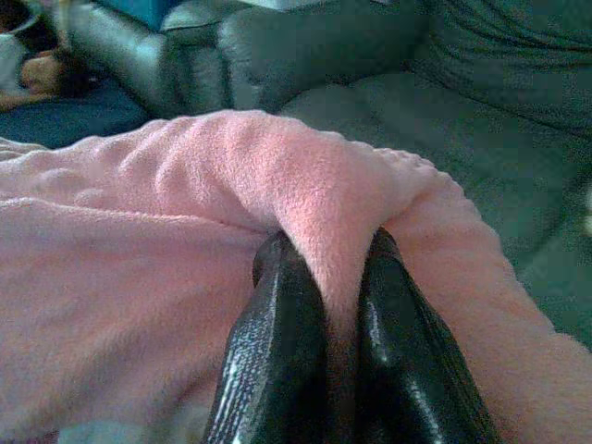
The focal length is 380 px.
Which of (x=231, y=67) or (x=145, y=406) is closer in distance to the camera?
(x=145, y=406)

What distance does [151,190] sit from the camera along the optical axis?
0.370 ft

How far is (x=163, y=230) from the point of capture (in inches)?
3.97

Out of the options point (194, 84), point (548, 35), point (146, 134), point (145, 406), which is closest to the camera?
point (145, 406)

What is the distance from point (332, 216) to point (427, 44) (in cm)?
103.5

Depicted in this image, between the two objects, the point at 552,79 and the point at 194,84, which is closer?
the point at 552,79

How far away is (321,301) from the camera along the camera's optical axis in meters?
0.064

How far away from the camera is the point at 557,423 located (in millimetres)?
68

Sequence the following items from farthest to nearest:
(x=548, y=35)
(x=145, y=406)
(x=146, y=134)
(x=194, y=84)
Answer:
1. (x=194, y=84)
2. (x=548, y=35)
3. (x=146, y=134)
4. (x=145, y=406)

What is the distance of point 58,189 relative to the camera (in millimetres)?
120

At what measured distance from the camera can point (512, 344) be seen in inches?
3.29

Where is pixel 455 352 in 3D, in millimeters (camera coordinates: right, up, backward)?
(26, -22, -61)

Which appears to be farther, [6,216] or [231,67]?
[231,67]

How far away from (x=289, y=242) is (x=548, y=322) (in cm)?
7.8

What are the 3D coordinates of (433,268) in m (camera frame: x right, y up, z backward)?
(0.040, -0.014, -0.107)

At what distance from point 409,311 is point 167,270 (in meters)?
0.065

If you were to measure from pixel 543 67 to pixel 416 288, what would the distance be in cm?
98.2

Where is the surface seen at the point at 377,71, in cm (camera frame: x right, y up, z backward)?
(20.8, 37.3, -94.0)

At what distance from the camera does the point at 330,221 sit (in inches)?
2.74

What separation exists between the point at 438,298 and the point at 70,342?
90 mm

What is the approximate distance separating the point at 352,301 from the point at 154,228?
6.1 centimetres

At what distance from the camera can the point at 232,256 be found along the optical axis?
0.334 feet

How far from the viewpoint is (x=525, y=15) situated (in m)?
0.807
